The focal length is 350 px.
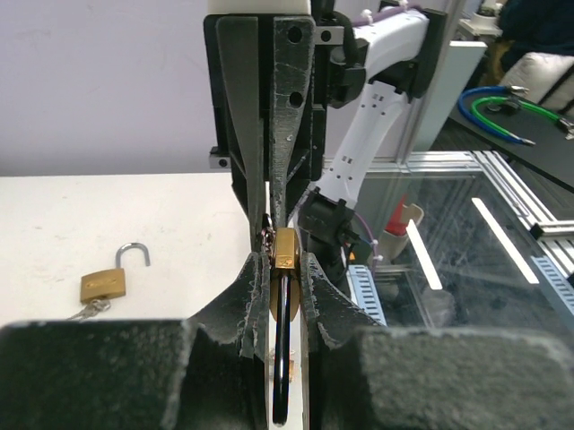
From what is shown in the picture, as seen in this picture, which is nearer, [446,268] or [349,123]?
[446,268]

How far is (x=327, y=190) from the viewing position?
21.90 inches

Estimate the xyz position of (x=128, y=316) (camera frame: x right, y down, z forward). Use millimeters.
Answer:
(-252, 156, 555)

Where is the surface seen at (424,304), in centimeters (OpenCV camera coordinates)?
(24.0, 15.0, 61.3)

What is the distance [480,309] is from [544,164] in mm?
564

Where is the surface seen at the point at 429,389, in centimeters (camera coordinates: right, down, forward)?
(1.2, 1.5, 3.0)

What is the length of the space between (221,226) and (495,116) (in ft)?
3.134

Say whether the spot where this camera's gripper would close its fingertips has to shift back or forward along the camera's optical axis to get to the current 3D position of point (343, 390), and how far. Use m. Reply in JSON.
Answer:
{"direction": "back", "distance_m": 0.096}

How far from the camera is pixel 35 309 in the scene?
21.86 inches

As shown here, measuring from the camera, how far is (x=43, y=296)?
0.573m

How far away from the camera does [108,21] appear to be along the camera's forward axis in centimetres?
62.3

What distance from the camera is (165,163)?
850 millimetres

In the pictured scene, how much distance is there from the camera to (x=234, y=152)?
21.7 centimetres

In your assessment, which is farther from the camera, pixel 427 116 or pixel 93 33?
pixel 427 116

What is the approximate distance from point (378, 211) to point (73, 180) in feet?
2.248

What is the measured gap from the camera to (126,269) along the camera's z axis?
61.8cm

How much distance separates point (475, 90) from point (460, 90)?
539 millimetres

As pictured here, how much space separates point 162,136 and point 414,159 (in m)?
0.623

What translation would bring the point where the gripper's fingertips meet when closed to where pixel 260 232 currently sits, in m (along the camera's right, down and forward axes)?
(-0.013, -0.011, 0.022)

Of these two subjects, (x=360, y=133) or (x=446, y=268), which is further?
(x=446, y=268)

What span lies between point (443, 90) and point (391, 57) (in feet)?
1.431

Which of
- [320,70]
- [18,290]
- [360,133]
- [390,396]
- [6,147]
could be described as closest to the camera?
[390,396]

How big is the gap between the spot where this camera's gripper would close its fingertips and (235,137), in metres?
0.097

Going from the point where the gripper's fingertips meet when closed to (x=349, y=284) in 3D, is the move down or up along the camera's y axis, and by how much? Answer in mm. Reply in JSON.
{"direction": "down", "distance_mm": 99}

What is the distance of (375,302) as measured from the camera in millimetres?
598

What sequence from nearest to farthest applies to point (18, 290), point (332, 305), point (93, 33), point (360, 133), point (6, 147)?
point (332, 305)
point (360, 133)
point (18, 290)
point (93, 33)
point (6, 147)

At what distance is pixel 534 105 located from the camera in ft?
3.830
